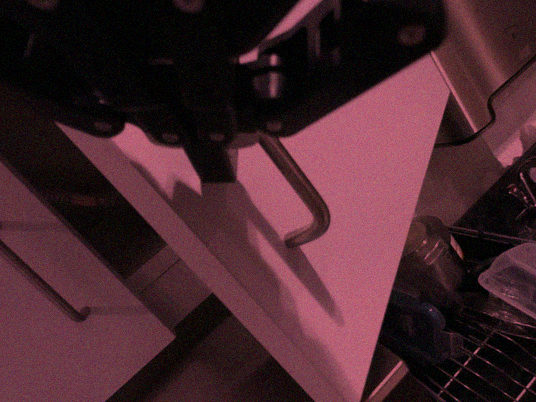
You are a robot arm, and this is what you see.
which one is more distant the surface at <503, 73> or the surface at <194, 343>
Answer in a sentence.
As for the surface at <503, 73> and the surface at <194, 343>, the farther away is the surface at <503, 73>.
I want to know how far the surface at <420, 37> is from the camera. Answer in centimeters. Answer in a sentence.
The photo places the surface at <420, 37> at a depth of 8.4cm.
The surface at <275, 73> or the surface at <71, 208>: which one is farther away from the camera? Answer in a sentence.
Seen from the camera, of the surface at <275, 73> and the surface at <71, 208> the further one is the surface at <71, 208>.
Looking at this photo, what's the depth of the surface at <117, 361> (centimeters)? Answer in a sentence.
In this image, the depth of the surface at <117, 361> is roughly 38.3cm.
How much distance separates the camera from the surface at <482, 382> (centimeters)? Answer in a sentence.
Seen from the camera, the surface at <482, 382> lies at a depth of 58.7cm.
